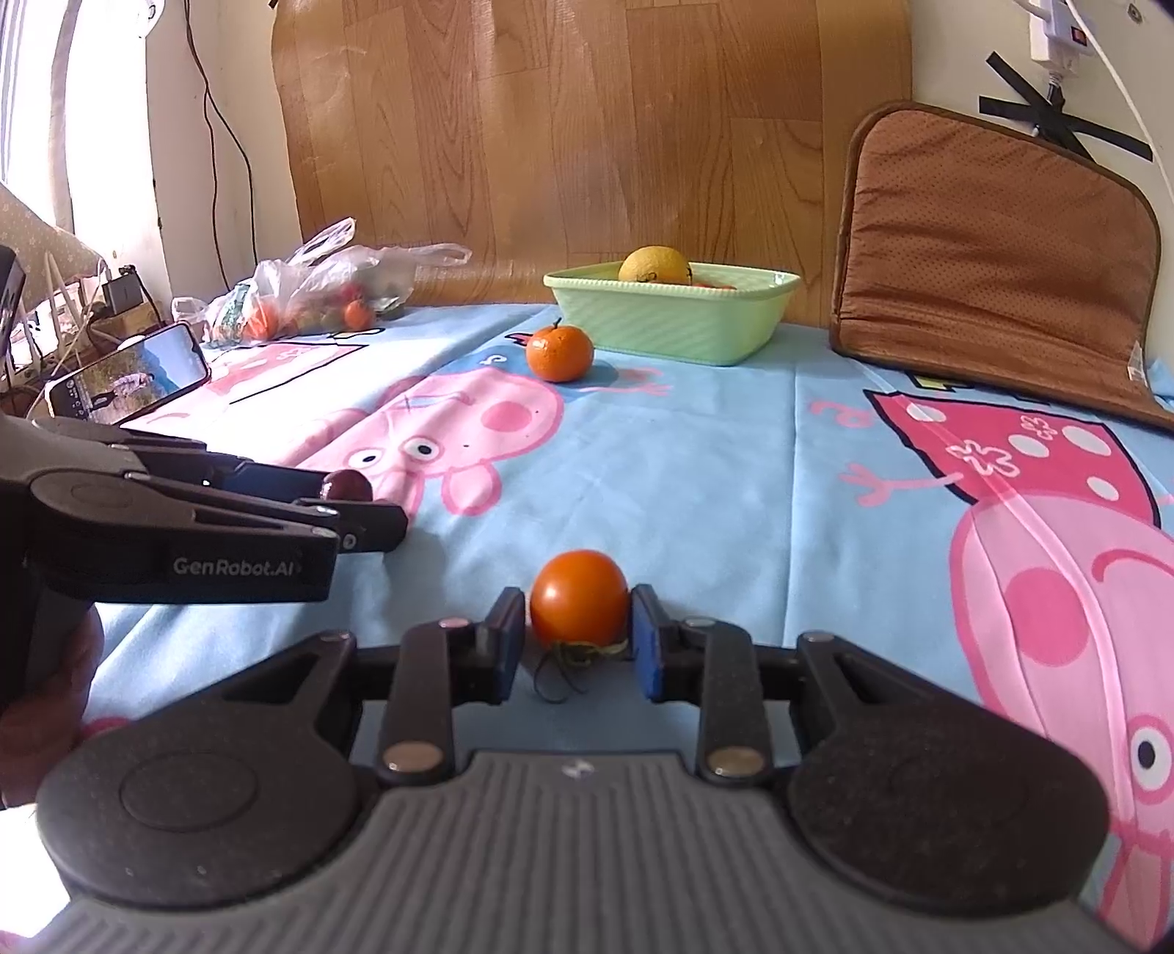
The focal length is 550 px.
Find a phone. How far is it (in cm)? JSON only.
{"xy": [148, 372], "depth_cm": 37.8}
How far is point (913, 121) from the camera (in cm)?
34.7
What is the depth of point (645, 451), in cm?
25.4
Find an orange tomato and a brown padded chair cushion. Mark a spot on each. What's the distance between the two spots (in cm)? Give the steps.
Orange tomato: pixel (580, 591), depth ≈ 12.9 cm
Brown padded chair cushion: pixel (996, 260), depth ≈ 37.4 cm
Gap across the image ≈ 45.9 cm
Depth gap = 37.4 - 12.9 = 24.5 cm
Distance = √(gap across the image² + depth gap²) = √(45.9² + 24.5²) = 52.0 cm
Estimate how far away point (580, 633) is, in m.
0.13
